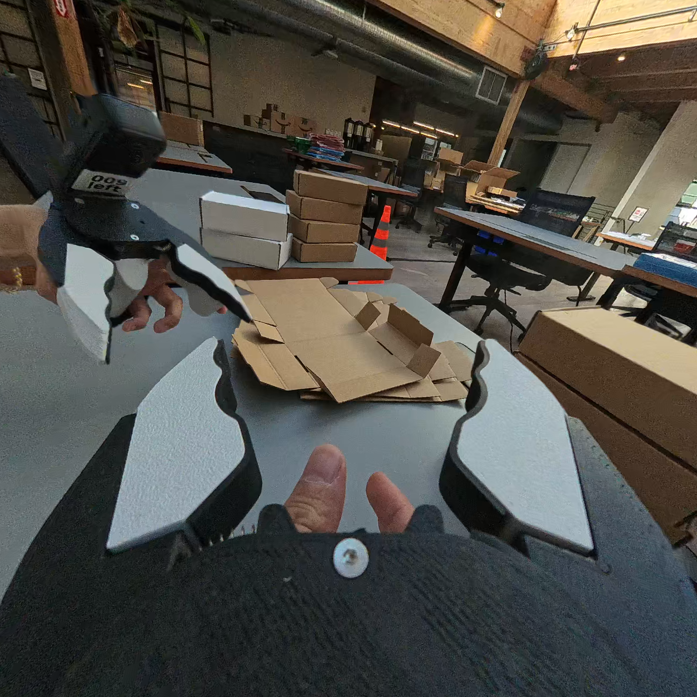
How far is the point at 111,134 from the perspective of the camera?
196 mm

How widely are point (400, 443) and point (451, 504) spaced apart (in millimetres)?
263

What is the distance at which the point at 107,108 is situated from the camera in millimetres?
191

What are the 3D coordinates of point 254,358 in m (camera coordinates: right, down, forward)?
(-0.118, 0.013, 0.374)

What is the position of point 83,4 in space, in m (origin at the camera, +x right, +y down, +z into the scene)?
(-3.644, -4.709, 4.140)

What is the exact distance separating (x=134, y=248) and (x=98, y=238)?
26 mm

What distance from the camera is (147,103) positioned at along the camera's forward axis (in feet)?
15.102

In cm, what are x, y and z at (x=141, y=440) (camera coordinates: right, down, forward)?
(-5.2, 2.3, 7.5)

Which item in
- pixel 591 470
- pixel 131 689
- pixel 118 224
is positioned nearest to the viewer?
pixel 131 689

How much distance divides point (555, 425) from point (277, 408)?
29.3cm

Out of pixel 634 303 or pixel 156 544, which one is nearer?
pixel 156 544

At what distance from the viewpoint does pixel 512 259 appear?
176.6 cm

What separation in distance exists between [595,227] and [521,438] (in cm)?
667.5

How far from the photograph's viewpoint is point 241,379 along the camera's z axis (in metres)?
0.363

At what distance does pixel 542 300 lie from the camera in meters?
3.392

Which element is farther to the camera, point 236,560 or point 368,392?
point 368,392

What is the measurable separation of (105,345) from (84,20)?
6.814 meters

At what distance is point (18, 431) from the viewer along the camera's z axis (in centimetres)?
25.7

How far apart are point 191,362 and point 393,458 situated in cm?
25.3

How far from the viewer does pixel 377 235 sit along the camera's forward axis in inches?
92.15

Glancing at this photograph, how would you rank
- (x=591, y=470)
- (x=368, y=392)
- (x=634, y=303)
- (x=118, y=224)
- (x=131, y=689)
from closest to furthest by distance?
(x=131, y=689)
(x=591, y=470)
(x=118, y=224)
(x=368, y=392)
(x=634, y=303)

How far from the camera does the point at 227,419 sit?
0.266 feet

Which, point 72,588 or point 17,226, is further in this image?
point 17,226
